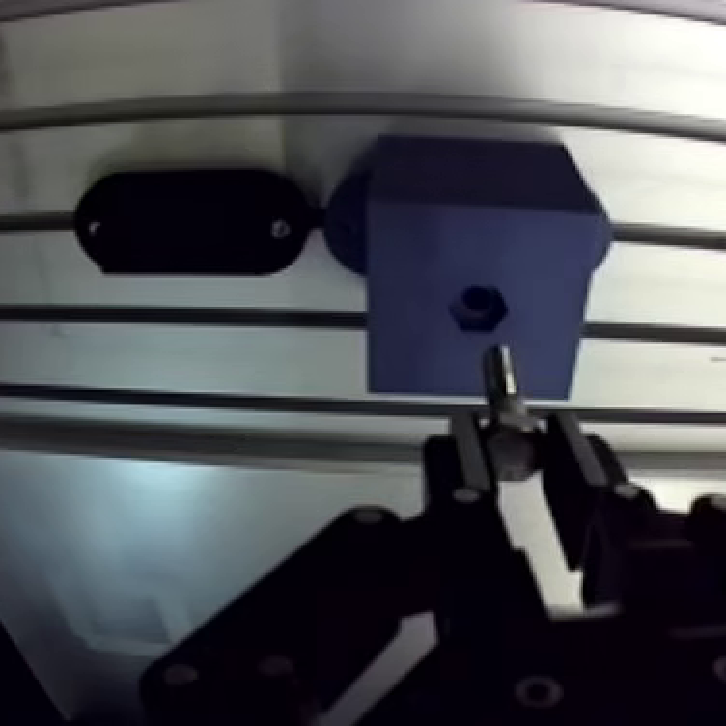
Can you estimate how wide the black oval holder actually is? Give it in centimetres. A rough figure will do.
4

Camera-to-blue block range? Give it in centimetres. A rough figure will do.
24

